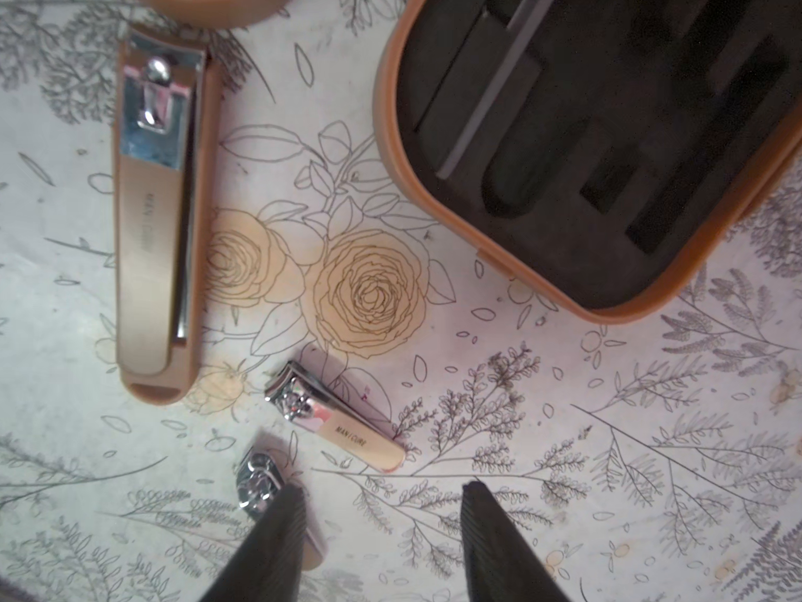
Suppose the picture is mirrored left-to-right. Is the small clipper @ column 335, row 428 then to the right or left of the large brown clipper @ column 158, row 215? left
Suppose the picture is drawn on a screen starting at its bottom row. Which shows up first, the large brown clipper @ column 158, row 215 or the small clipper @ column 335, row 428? the small clipper
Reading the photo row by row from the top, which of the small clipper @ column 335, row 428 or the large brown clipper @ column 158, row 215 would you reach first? the large brown clipper
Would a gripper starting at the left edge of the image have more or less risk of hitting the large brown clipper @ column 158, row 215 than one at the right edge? more
